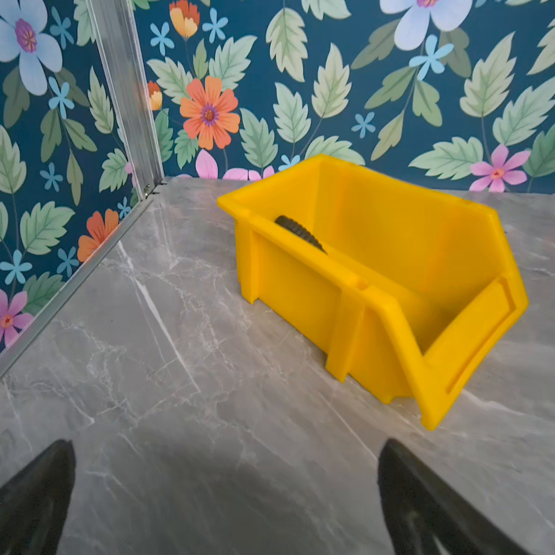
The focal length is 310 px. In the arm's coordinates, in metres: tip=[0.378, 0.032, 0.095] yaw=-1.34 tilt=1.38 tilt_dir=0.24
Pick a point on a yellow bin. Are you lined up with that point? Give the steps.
Yellow bin: at (411, 295)
Spot straight below the gripper: (241, 548)
Error right in the image ≈ 0.148 m
Error up in the image ≈ 0.151 m
Image right, in the arm's axes = (cos(yaw), sin(yaw)) = (cos(-1.34), sin(-1.34)) = (0.229, -0.973)
Image up, in the arm's axes = (-sin(yaw), cos(yaw)) = (0.973, 0.229)
Move = error right * image right + error up * image up = 0.148 * (0.229, -0.973) + 0.151 * (0.973, 0.229) = (0.181, -0.109) m
Goal = tip + move = (0.378, 0.032) + (0.181, -0.109) = (0.559, -0.077) m
Distance to move = sqrt(0.181^2 + (-0.109)^2) = 0.211 m
Lined up (within 0.02 m)? 0.211 >= 0.02, so no
